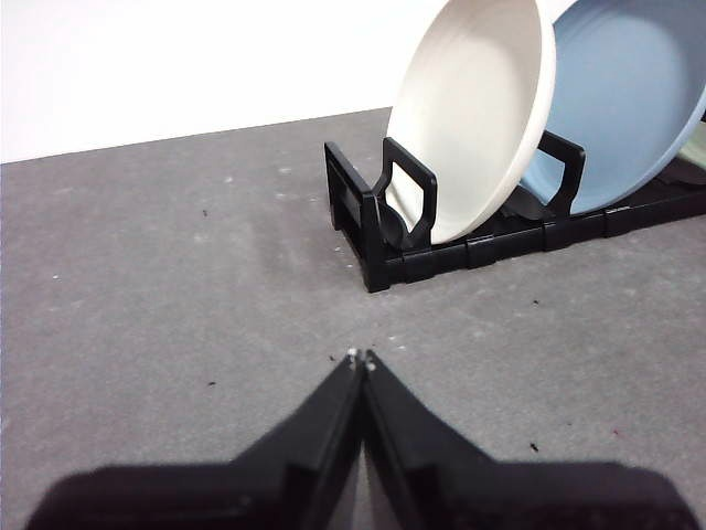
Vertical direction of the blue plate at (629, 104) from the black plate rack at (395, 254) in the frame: up
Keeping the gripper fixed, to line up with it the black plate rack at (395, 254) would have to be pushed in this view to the left.
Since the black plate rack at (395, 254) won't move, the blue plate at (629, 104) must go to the left in the image to meet it.
